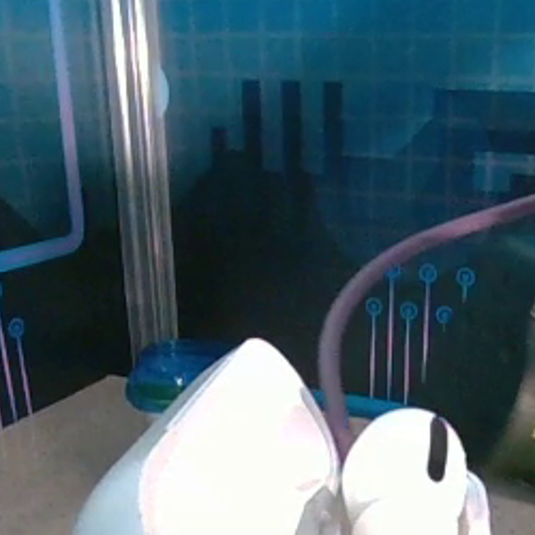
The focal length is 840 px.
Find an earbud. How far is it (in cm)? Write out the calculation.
Location: (405, 476)
Endpoints: (341, 484), (467, 484)
Apparent size = 467 - 341 = 126 px
True size ≈ 1.4 cm
Depth = focal length * true size / apparent size = 840 * 1.4 / 126 = 9.3 cm
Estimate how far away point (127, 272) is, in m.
0.881
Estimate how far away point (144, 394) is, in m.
0.578
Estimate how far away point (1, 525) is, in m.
0.596
